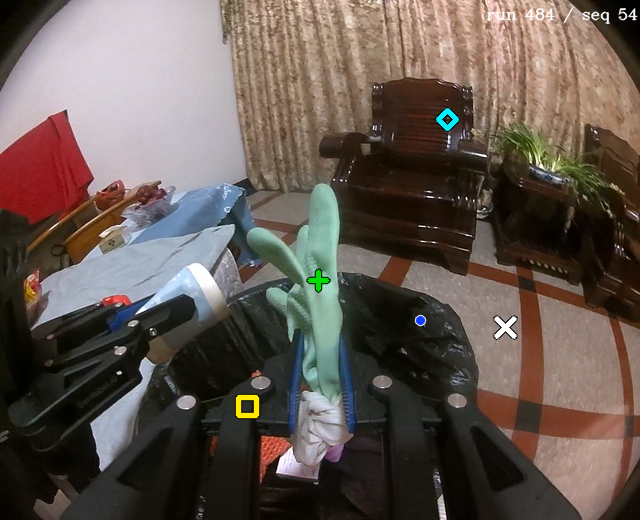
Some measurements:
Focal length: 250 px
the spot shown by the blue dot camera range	9.4 inches
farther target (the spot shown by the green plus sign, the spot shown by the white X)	The spot shown by the white X
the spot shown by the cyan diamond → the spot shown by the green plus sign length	65.6 inches
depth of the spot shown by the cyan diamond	46.9 inches
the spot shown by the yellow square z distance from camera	2.6 inches
